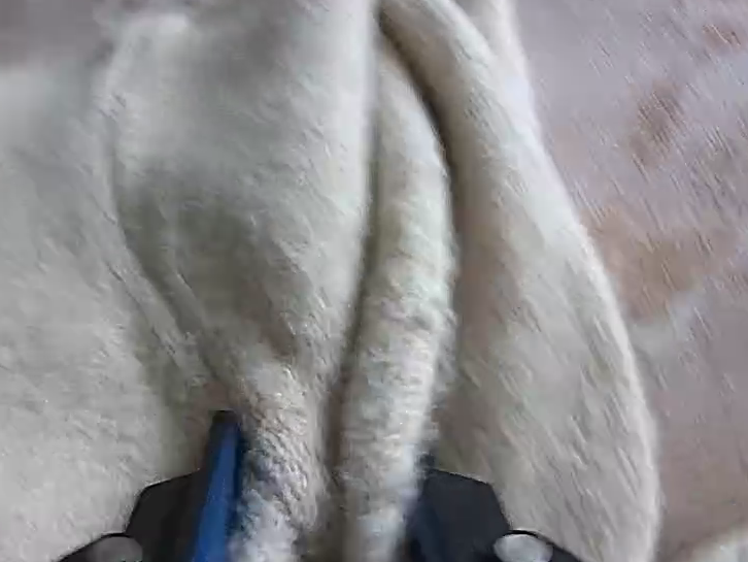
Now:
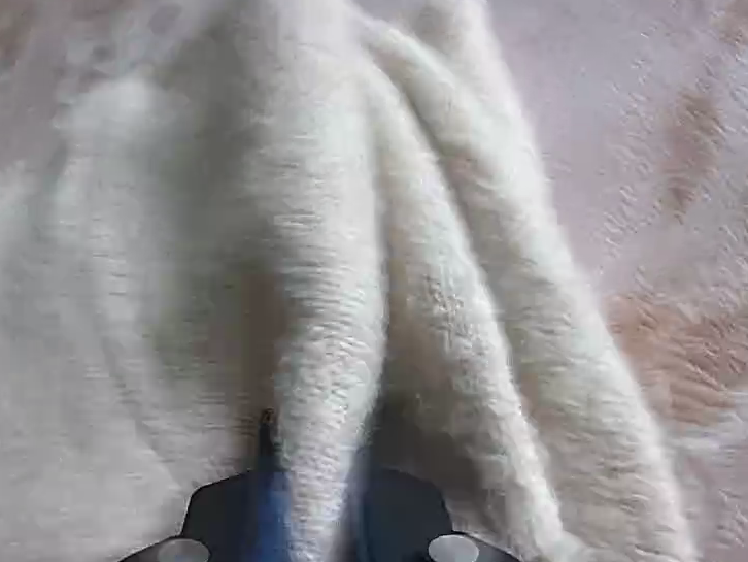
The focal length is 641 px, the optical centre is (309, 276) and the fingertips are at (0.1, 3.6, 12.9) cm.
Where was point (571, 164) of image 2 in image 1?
[563, 120]
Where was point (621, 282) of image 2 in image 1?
[593, 206]
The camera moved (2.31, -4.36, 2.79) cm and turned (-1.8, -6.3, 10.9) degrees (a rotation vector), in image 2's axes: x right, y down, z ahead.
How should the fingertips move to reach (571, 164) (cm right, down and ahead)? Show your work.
Match in image 1: (563, 120)
Lens distortion: too large to triangulate
Estimated depth ≈ 15.5 cm
Right of the camera ≈ 6.8 cm
Down from the camera ≈ -2.9 cm
From the fingertips = (right, down, depth) - fingertips = (6.8, -2.9, 15.5) - (0.1, 3.6, 12.9) = (6.7, -6.5, 2.6) cm
Between the fingers? no
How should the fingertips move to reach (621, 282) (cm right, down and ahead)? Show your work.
Match in image 1: (593, 206)
Lens distortion: large, but it mostly cancels out here
Without the rotation = (593, 206) rotated by (1.8, 6.3, -10.9) degrees = (661, 118)
Parallax in y = 118 - 282 = -164 px
Pixels from centre = 118 - 276 = -158 px
Depth = (focal length · move down - pixels from centre · move ahead) / parallax = (641 · (-4.36) - (-158) · 2.79) / (-164) = (-2794.76 - (-440.82)) / (-164) = -2353.94 / (-164) = 14.4 cm
Right of the camera ≈ 7.7 cm
Down from the camera ≈ 0.1 cm
From the fingertips = (right, down, depth) - fingertips = (7.7, 0.1, 14.4) - (0.1, 3.6, 12.9) = (7.6, -3.5, 1.5) cm
Between the fingers? no
